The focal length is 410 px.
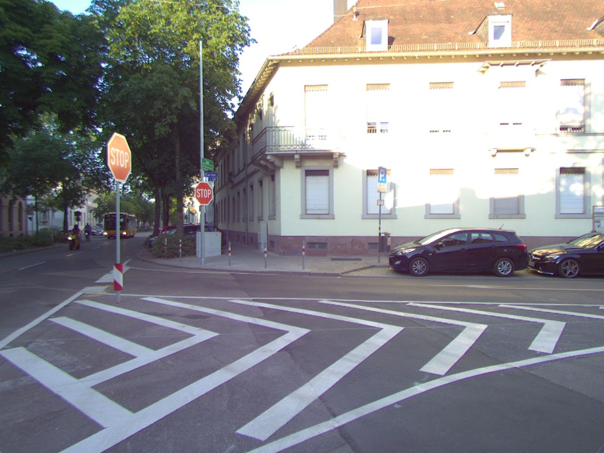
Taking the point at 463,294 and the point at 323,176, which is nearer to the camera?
the point at 463,294

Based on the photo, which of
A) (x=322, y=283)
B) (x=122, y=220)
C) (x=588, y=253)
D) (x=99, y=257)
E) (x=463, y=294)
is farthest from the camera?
(x=122, y=220)

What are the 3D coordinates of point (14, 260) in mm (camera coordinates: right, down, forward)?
(-13292, 1496, 18854)

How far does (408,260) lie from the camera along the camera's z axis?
43.2 feet

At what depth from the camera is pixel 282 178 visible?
18.0 m

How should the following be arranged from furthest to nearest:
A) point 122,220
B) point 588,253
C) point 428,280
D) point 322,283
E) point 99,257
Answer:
point 122,220
point 99,257
point 588,253
point 428,280
point 322,283

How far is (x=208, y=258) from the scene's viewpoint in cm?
1762

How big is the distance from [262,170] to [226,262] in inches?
233

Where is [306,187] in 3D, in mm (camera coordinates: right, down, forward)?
(196, -1657, 18021)

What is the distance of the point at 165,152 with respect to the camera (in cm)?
2121

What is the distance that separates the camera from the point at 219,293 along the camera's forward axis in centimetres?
916

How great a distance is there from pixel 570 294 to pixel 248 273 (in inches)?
342

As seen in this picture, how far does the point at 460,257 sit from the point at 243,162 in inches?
717

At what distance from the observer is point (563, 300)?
8.14 m

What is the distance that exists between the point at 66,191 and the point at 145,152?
18.0 meters

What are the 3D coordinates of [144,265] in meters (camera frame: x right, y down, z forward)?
(-6.19, 1.49, 16.01)

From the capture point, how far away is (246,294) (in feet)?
29.4

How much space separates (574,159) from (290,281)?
13745 mm

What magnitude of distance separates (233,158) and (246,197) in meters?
8.12

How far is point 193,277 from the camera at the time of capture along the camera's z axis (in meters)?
12.1

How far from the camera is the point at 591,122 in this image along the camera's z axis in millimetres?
16939

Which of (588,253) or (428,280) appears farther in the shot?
(588,253)

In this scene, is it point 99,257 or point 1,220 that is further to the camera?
point 1,220
